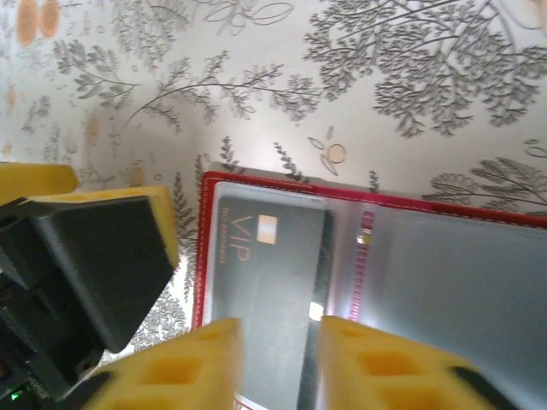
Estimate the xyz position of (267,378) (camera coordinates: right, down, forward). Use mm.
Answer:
(-4, 79, 150)

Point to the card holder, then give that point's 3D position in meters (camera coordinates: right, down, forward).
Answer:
[444,257], at (0.055, 0.017, 0.108)

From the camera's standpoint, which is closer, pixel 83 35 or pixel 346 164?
pixel 346 164

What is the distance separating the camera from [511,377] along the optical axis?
0.098 meters

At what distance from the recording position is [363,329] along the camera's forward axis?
0.263ft

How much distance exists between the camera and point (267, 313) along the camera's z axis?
5.84 inches

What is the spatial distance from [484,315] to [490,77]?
7.3 cm

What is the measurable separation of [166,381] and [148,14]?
190mm

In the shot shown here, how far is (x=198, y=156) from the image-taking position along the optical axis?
168mm

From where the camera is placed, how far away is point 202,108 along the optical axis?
6.51 inches

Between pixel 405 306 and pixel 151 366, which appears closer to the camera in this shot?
pixel 151 366

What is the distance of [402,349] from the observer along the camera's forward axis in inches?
2.78

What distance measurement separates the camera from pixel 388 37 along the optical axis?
0.115 m

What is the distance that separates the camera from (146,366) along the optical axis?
0.066 m

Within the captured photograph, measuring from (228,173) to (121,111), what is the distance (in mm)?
95

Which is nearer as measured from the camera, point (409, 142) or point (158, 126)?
point (409, 142)

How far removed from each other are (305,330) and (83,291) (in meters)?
0.084

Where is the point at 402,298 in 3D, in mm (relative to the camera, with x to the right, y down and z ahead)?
(44, 33, 116)
